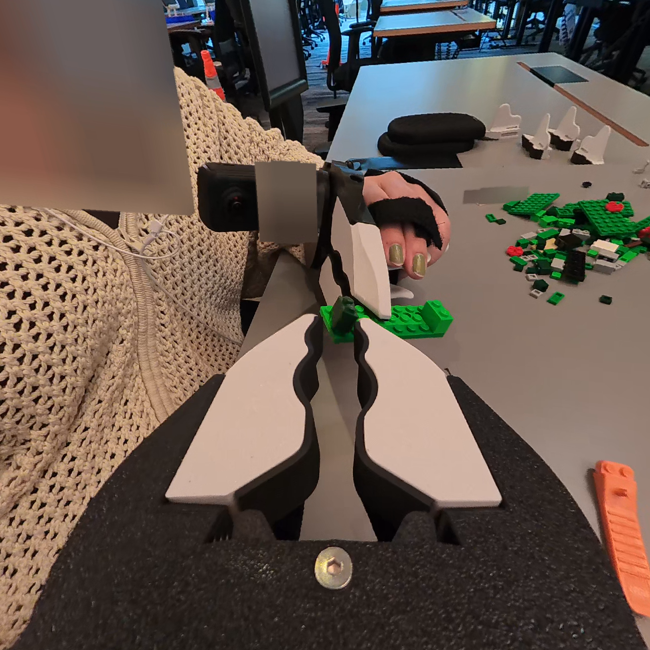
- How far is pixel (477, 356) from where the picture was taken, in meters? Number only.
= 0.255
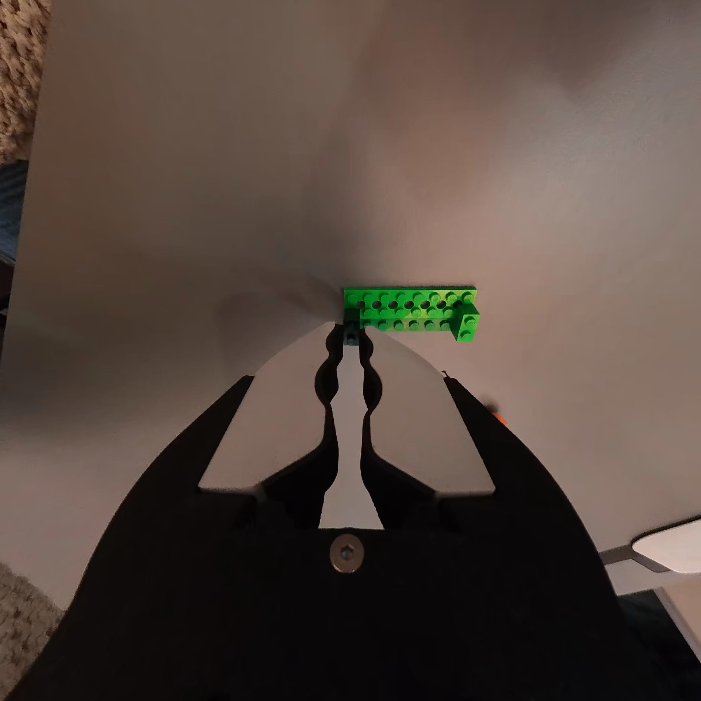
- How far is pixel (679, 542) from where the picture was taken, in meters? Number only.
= 0.314
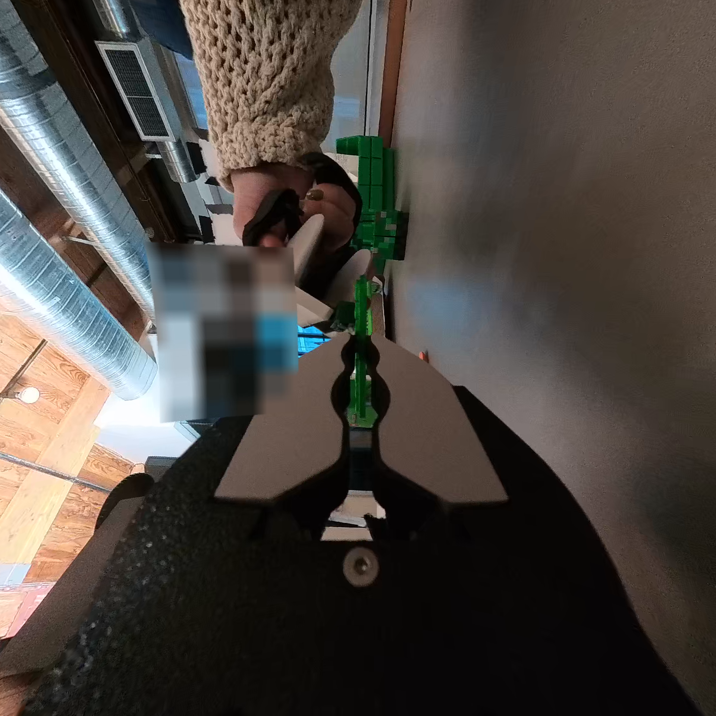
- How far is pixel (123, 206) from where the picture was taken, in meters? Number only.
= 2.458
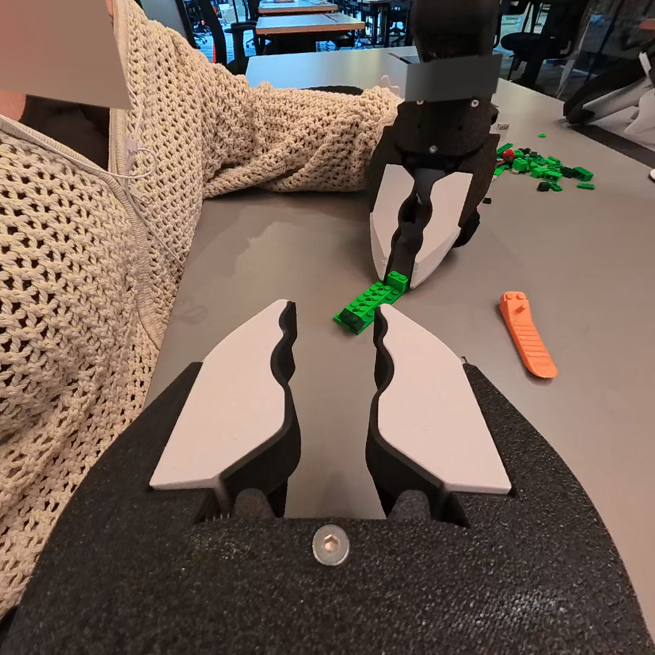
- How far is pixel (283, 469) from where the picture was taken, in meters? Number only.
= 0.073
